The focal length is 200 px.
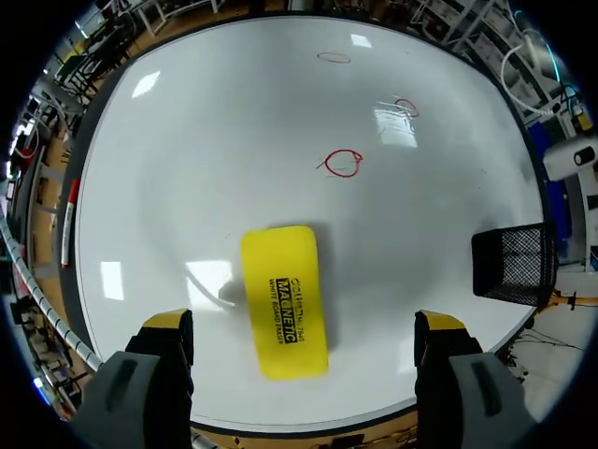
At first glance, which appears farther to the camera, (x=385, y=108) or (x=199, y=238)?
(x=385, y=108)

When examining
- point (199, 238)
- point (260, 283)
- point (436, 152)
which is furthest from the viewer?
point (436, 152)

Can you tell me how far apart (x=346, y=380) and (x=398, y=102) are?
0.292 meters

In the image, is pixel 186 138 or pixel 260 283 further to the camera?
pixel 186 138

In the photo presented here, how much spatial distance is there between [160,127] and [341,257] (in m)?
0.231

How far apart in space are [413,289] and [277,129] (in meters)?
0.186

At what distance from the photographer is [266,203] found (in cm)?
15.1

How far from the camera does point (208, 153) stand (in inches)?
6.03

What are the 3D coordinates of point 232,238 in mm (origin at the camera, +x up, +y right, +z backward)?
(-7, -56, -147)

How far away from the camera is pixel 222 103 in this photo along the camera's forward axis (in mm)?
159

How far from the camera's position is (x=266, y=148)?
15.6cm

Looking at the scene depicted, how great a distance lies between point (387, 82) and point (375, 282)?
8.93 inches

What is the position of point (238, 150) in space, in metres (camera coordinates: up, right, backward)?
(0.068, -0.056, -0.155)

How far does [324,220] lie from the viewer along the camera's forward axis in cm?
15.2

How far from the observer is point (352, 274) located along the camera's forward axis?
5.86 inches

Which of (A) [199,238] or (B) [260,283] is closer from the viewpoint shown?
(B) [260,283]

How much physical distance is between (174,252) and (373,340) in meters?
0.188

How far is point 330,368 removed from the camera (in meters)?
0.139

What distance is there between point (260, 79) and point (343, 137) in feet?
0.377

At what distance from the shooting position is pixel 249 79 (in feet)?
0.538

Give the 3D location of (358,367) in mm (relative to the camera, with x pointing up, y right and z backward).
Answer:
(-123, 49, -140)

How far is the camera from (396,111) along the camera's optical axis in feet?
0.556

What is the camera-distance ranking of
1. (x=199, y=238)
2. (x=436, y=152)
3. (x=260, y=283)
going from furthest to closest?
1. (x=436, y=152)
2. (x=199, y=238)
3. (x=260, y=283)
